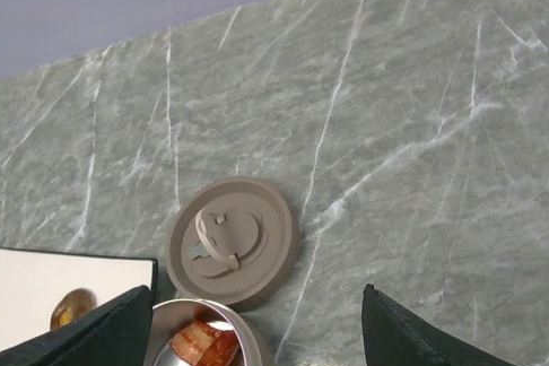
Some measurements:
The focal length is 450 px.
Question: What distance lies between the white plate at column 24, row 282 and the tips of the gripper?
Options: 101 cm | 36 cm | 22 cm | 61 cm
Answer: 36 cm

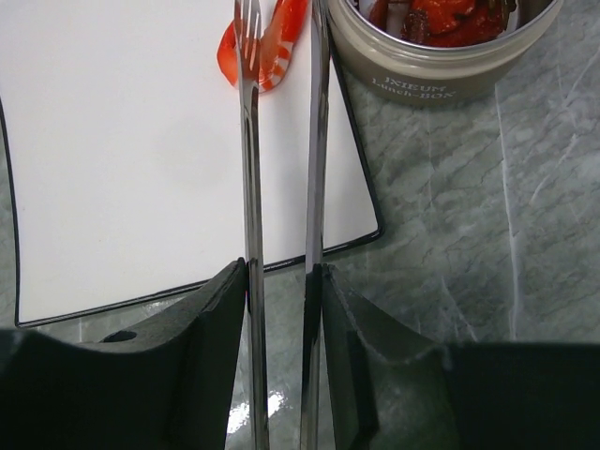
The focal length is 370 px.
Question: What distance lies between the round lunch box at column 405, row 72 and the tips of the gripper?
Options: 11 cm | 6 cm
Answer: 11 cm

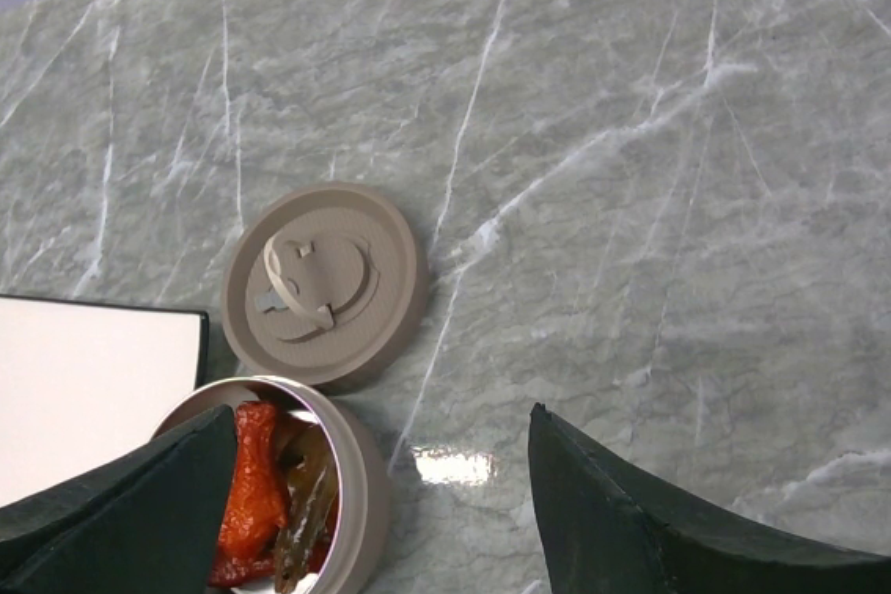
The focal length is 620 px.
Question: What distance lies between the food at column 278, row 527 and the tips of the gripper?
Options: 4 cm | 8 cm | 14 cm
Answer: 14 cm

